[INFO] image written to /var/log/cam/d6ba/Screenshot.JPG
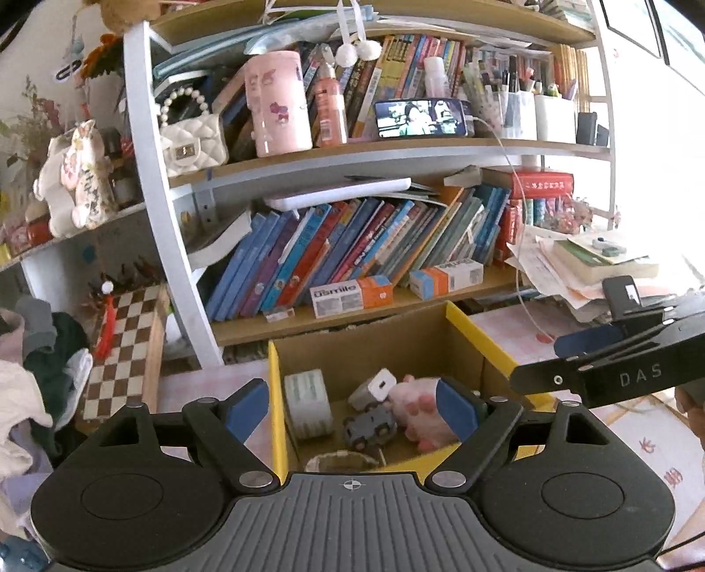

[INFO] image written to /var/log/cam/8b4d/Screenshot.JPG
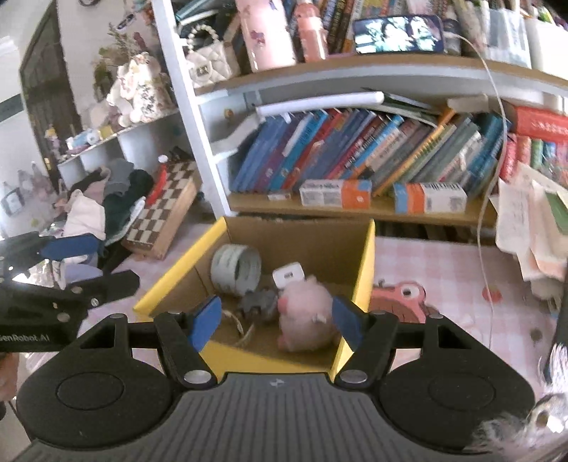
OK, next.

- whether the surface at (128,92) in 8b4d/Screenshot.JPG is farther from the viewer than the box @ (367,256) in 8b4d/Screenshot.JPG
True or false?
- true
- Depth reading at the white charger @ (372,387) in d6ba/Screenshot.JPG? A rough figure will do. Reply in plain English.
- I'd say 0.38 m.
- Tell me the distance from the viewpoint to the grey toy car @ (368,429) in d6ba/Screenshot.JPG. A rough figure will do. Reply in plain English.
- 0.33 m from the camera.
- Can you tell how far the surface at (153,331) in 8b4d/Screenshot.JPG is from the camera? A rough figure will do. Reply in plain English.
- Somewhere near 0.08 m.
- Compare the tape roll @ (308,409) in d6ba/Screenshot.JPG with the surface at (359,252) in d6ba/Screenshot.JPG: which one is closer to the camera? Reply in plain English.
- The tape roll @ (308,409) in d6ba/Screenshot.JPG is closer to the camera.
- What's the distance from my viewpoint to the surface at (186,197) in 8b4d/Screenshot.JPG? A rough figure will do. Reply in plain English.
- It's roughly 0.62 m from the lens.
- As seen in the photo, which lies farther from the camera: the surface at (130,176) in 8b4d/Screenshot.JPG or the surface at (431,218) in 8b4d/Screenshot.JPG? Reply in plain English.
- My answer is the surface at (130,176) in 8b4d/Screenshot.JPG.
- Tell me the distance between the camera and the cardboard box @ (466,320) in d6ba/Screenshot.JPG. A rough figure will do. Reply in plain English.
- 0.37 m.
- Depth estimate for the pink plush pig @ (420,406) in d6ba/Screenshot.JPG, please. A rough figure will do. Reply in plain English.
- Maybe 0.32 m.
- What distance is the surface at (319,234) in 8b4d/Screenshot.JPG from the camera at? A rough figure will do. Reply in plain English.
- Approximately 0.36 m.
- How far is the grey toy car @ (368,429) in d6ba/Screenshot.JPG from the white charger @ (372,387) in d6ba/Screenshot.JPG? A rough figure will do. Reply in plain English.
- Approximately 0.06 m.
